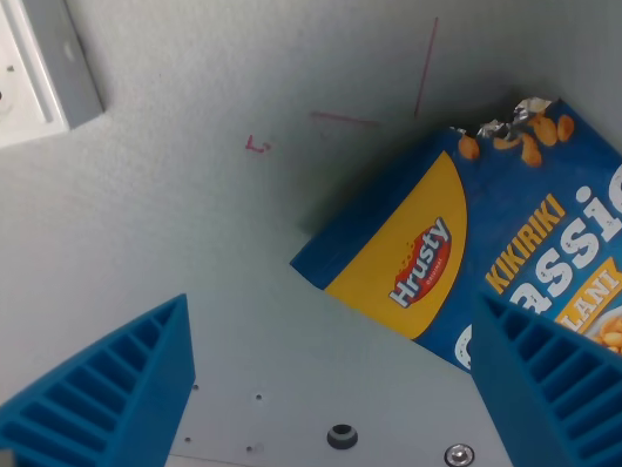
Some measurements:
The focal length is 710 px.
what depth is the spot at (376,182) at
Around 30.6 cm.

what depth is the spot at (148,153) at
Around 31.5 cm.

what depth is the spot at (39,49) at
Around 26.5 cm.

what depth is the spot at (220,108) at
Around 30.8 cm.

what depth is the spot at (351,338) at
Around 34.9 cm.

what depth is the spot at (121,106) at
Around 30.8 cm.

